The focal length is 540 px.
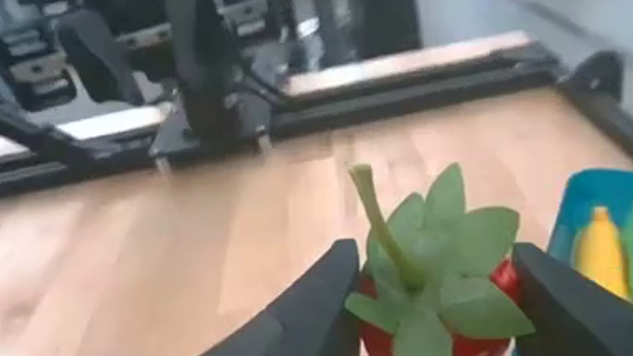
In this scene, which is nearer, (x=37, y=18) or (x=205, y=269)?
(x=37, y=18)

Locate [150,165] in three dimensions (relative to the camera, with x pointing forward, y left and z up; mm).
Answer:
(608, 177, 13)

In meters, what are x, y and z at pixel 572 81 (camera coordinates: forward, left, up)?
(0.511, -0.256, 0.097)

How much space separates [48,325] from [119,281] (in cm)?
5.6

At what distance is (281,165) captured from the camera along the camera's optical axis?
0.548 m

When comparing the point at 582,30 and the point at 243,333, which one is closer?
the point at 243,333

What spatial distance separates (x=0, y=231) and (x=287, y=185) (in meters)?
0.288

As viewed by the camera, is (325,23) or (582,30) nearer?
(325,23)

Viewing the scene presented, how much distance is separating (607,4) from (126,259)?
12.817 feet

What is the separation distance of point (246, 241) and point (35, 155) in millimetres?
325

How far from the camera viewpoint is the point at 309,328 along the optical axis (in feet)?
0.224

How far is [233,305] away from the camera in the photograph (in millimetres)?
380

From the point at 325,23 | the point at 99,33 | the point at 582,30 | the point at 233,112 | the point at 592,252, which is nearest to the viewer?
the point at 592,252

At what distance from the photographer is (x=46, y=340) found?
0.396 meters

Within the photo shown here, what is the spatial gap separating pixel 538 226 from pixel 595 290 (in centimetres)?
31.7

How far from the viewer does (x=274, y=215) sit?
18.54 inches

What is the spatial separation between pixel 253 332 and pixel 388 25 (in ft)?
8.256

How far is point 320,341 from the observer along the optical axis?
64 millimetres

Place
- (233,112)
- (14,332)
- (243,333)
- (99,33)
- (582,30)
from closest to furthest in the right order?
(243,333), (99,33), (14,332), (233,112), (582,30)

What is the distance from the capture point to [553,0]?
3.708 meters

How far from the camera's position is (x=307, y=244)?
0.421 m

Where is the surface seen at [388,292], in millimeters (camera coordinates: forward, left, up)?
(91, -12, -20)

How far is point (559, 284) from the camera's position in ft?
0.266
